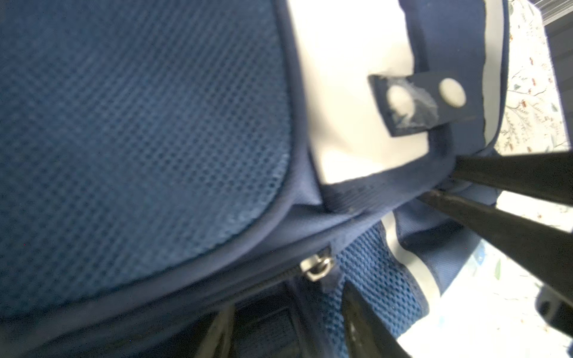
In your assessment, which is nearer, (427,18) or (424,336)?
(427,18)

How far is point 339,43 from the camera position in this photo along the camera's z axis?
0.07 m

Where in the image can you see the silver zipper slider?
[316,268]

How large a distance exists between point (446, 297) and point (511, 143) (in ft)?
0.83

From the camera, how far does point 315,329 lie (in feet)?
0.30

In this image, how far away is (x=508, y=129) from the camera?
295mm

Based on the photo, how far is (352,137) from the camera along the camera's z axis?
0.227ft

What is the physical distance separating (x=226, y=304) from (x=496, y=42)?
227mm

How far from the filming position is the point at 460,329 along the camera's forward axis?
0.650 ft

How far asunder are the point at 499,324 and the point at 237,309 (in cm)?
30.7

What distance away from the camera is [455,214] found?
86mm

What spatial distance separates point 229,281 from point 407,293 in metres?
0.10

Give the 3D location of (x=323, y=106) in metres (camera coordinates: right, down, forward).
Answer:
(0.012, -0.022, 0.065)

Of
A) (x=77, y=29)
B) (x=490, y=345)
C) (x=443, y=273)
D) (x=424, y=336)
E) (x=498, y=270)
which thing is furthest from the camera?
(x=498, y=270)

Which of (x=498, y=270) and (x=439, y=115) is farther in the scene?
(x=498, y=270)

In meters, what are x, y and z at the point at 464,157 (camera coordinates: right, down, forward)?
(0.076, -0.008, 0.086)

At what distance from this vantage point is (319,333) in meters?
0.09

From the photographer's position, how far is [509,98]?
12.20 inches
